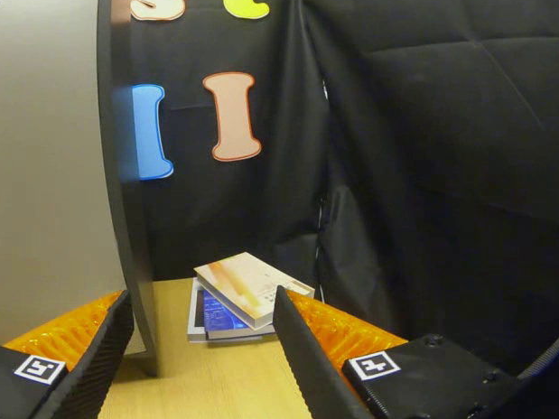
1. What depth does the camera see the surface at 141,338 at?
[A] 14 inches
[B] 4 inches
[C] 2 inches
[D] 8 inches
[A] 14 inches
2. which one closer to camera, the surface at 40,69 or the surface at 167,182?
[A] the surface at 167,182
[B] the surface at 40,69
[B] the surface at 40,69
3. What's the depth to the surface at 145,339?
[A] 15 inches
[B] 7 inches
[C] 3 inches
[A] 15 inches
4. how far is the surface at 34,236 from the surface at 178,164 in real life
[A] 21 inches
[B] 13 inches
[A] 21 inches
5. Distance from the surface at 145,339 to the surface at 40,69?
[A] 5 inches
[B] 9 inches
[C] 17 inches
[C] 17 inches
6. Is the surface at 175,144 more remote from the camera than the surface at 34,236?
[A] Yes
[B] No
[A] Yes
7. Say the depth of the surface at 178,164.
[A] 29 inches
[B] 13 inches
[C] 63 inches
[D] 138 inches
[A] 29 inches
